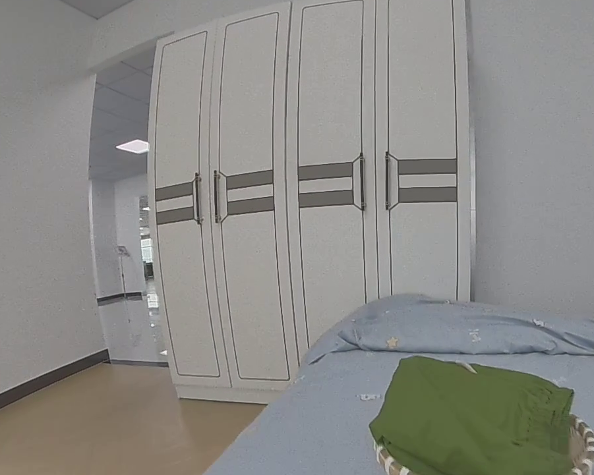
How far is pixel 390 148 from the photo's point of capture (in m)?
1.435

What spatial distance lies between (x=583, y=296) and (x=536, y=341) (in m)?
1.194

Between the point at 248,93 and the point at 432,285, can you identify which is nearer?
the point at 432,285

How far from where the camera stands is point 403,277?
1.400 metres

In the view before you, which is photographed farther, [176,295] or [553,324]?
[176,295]

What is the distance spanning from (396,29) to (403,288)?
3.819ft

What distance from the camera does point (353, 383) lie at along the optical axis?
2.320 feet

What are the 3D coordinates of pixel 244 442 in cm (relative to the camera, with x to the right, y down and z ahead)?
(-10.6, 32.7, 52.0)

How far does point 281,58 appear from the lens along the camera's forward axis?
163.3 cm

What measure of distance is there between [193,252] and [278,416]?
1.299 meters

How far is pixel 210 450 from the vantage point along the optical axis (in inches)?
50.10

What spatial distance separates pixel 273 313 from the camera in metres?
1.618

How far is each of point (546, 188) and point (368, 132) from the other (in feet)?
3.509

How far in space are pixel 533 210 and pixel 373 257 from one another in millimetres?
1012

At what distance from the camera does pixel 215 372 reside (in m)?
1.747

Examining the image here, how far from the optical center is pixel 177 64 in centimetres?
185.6

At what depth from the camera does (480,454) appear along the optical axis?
0.857 feet

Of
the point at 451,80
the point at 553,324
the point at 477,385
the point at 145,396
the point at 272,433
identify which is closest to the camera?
the point at 477,385

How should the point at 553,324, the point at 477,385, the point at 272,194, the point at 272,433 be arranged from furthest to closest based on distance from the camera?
the point at 272,194 > the point at 553,324 > the point at 272,433 > the point at 477,385

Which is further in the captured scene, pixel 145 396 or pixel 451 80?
pixel 145 396

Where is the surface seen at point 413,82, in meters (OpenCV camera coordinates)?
(0.450, -0.688, 1.409)

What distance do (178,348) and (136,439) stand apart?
525 mm

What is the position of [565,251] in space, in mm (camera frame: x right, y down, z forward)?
(1471, 4, 1533)
